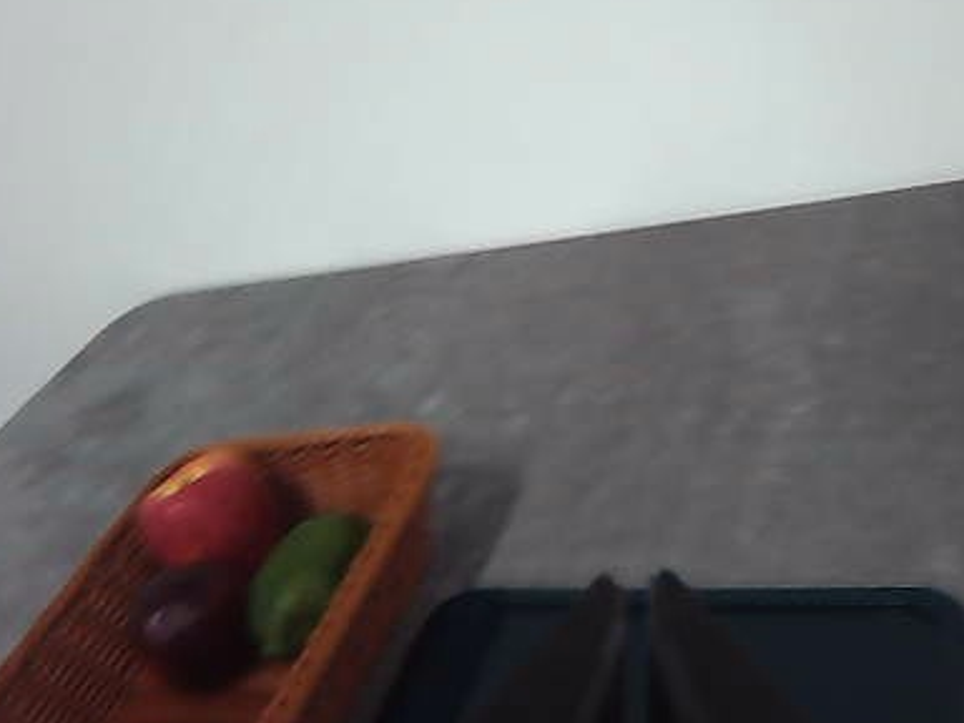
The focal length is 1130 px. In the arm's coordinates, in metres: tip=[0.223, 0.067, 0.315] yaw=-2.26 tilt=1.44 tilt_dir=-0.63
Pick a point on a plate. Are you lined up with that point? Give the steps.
Plate: pixel (839, 669)
Going straight down, the gripper lands: below the image
Offset right in the image ≈ -0.013 m
Offset up in the image ≈ 0.248 m
Image right, in the arm's axes = (cos(yaw), sin(yaw)) = (cos(-2.26), sin(-2.26)) = (-0.636, -0.772)
Image up, in the arm's axes = (-sin(yaw), cos(yaw)) = (0.772, -0.636)
Move = offset right * image right + offset up * image up = -0.013 * (-0.636, -0.772) + 0.248 * (0.772, -0.636) = (0.200, -0.148) m
Target = tip + move = (0.223, 0.067) + (0.200, -0.148) = (0.423, -0.081) m
Distance to move = sqrt(0.200^2 + (-0.148)^2) = 0.249 m
Lined up (within 0.02 m)? 0.249 >= 0.02, so no
